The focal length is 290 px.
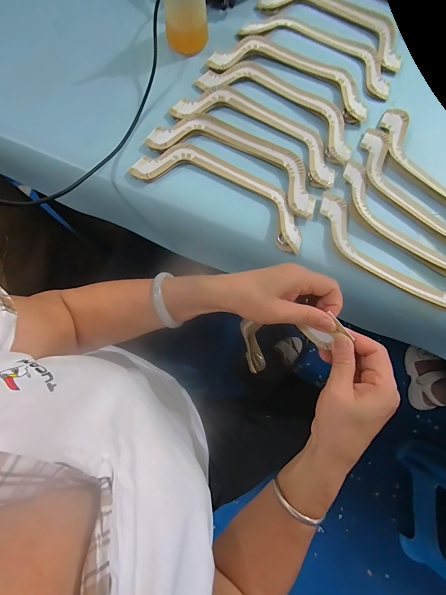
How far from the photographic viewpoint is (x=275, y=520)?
0.293m

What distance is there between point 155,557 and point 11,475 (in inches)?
4.45

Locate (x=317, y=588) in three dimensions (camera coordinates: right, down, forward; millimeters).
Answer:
(295, 914, 913)

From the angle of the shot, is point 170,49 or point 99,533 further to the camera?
point 170,49

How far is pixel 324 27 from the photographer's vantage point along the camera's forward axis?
1.611 feet

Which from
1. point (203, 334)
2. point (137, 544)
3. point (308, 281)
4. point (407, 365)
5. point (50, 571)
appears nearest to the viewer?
point (50, 571)

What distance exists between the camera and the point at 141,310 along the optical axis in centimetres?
33.3

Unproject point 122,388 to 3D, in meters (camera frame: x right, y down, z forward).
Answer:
(-0.090, 0.081, 0.260)

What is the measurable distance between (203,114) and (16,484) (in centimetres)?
48.3

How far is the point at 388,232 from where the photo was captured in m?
0.416

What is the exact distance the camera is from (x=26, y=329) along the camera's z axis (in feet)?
0.839

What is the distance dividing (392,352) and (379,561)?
662 mm

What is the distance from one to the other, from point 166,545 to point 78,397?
121 mm

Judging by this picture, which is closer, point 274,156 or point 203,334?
point 274,156

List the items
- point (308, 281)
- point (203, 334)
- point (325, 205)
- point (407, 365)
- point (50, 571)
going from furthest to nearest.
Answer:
point (407, 365) > point (203, 334) > point (325, 205) > point (308, 281) > point (50, 571)

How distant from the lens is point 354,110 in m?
0.446

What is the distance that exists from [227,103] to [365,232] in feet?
0.949

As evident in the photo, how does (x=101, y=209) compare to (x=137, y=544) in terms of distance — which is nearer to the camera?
(x=137, y=544)

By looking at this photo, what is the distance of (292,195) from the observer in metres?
0.417

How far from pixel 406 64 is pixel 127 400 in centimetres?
64.9

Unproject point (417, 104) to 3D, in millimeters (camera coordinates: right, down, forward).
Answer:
(314, -310, 469)

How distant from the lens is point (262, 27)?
481mm

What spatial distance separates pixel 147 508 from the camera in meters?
0.212
